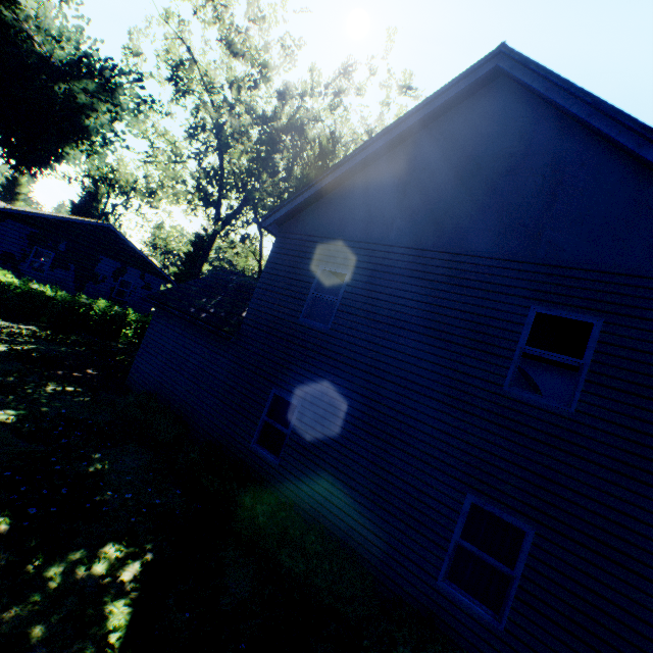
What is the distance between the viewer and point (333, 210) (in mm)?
9070

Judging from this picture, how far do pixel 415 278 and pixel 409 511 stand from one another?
15.4 ft

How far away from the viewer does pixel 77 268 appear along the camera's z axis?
2188cm

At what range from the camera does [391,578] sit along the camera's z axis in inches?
235

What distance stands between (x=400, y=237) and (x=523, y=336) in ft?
11.3

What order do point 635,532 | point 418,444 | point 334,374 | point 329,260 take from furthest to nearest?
point 329,260 > point 334,374 > point 418,444 > point 635,532

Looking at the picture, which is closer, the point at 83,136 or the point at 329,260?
the point at 329,260

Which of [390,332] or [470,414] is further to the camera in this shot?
[390,332]

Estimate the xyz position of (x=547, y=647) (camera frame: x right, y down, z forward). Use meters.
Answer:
(3.16, 4.59, 4.67)

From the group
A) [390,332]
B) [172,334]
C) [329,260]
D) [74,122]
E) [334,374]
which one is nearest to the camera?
[390,332]

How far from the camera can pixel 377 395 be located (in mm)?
7008

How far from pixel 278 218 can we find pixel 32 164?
85.9 ft

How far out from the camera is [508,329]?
5980 mm

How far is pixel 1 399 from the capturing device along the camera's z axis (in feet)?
26.6

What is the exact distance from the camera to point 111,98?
65.9 ft

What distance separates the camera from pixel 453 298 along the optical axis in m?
6.66

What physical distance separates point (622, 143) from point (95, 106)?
25.6m

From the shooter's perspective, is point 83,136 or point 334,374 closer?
point 334,374

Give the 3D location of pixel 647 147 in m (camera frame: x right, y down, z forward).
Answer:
(5.03, -2.81, 5.12)

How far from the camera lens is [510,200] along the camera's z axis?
258 inches

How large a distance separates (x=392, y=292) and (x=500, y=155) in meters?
3.62

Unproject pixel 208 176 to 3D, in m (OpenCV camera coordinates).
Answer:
(-9.19, -11.74, 25.47)

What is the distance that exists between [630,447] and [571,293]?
2.49m
